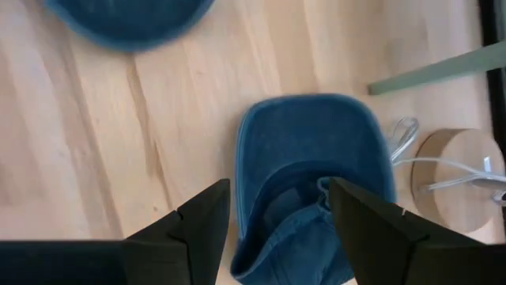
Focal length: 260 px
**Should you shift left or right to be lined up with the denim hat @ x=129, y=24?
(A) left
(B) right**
A

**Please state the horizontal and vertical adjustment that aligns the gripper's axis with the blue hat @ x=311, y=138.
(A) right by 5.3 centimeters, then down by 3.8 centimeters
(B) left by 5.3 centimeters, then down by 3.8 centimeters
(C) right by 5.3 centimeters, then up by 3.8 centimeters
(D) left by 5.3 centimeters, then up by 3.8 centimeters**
A

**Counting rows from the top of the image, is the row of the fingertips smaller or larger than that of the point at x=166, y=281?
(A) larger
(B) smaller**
B

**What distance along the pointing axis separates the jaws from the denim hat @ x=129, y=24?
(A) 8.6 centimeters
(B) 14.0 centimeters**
B

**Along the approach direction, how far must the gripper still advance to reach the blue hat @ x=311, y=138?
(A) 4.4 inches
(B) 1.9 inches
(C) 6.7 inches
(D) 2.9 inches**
C

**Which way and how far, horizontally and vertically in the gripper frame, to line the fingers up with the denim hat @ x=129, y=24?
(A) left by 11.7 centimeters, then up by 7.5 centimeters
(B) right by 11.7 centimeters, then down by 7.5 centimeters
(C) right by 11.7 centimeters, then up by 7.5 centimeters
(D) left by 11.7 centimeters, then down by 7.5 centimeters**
A

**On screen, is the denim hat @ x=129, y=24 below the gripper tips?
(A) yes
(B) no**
B

